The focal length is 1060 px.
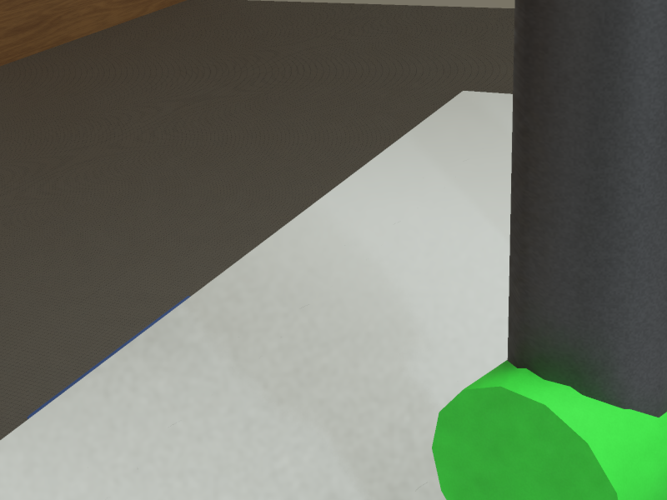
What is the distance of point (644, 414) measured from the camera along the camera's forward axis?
40.3cm

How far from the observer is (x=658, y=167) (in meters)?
0.360

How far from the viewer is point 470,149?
1.240 meters

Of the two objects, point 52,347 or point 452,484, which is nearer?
point 452,484

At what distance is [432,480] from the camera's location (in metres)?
0.672

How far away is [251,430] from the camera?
73.8cm

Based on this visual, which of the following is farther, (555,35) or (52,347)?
(52,347)

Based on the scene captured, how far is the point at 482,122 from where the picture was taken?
133.1cm

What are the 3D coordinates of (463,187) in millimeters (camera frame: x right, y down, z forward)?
(140, -66, 1129)

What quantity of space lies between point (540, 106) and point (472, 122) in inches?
38.58

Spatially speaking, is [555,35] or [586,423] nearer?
[555,35]

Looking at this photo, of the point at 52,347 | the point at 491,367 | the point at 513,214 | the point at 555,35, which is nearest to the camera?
the point at 555,35

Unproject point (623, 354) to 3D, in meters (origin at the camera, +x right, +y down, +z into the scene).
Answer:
(0.107, 0.039, 0.389)

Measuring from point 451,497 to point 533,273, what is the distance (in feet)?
0.372

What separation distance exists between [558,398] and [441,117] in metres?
0.995

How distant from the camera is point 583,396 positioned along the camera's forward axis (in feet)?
1.309

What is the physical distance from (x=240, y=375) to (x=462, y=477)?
0.389 meters

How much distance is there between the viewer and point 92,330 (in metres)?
2.293

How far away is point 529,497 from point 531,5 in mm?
189

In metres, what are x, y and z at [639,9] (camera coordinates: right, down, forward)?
(0.097, -0.076, 0.335)

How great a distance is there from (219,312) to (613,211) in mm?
579

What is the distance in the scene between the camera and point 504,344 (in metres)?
0.821

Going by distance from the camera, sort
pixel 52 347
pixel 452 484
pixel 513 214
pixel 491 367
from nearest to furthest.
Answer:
pixel 513 214, pixel 452 484, pixel 491 367, pixel 52 347
